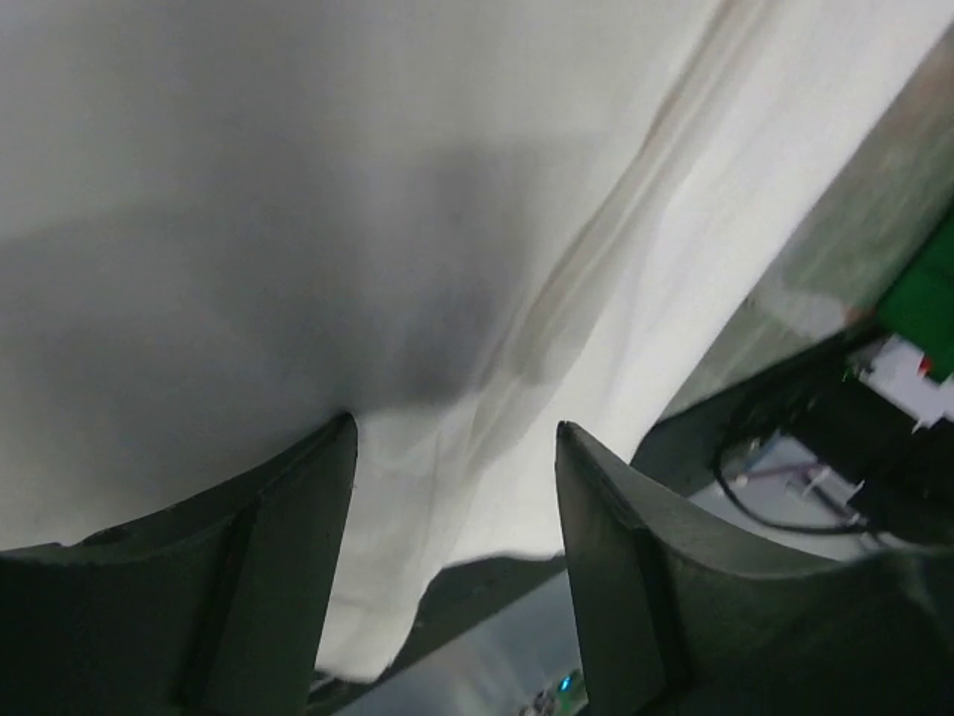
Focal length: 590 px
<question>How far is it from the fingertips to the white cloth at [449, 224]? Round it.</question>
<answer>It measures 2 inches.</answer>
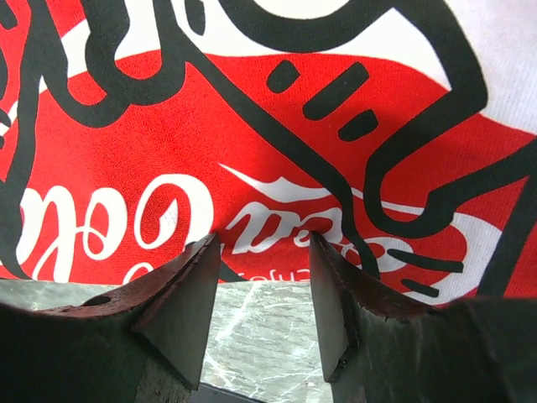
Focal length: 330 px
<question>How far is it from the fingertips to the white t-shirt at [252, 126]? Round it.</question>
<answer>It measures 2 inches.</answer>
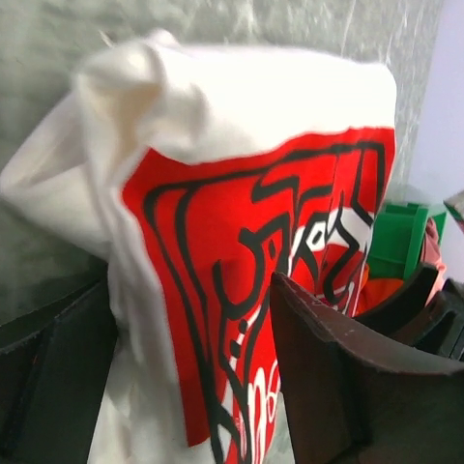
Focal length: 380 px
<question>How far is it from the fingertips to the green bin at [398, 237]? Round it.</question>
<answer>It measures 14 inches.</answer>
